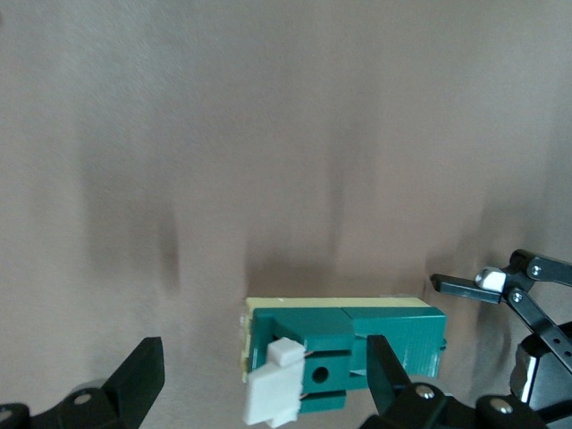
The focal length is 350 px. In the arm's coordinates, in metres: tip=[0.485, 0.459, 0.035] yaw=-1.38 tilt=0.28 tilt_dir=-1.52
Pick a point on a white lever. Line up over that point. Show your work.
White lever: pixel (273, 402)
Where the gripper would land: (265, 341)
Error right in the image ≈ -0.001 m
Error up in the image ≈ -0.020 m
Image right, in the arm's axes = (cos(yaw), sin(yaw)) = (cos(-1.38), sin(-1.38)) = (0.190, -0.982)
Image up, in the arm's axes = (-sin(yaw), cos(yaw)) = (0.982, 0.190)
Move = error right · image right + error up · image up = -0.001 · (0.190, -0.982) + (-0.020) · (0.982, 0.190) = (-0.020, -0.003) m
Goal = tip + move = (0.485, 0.459) + (-0.020, -0.003) = (0.465, 0.456) m
Distance to move = √((-0.020)² + (-0.003)²) = 0.02022 m
Already lined up (within 0.02 m)? 0.02022 ≥ 0.02, so no
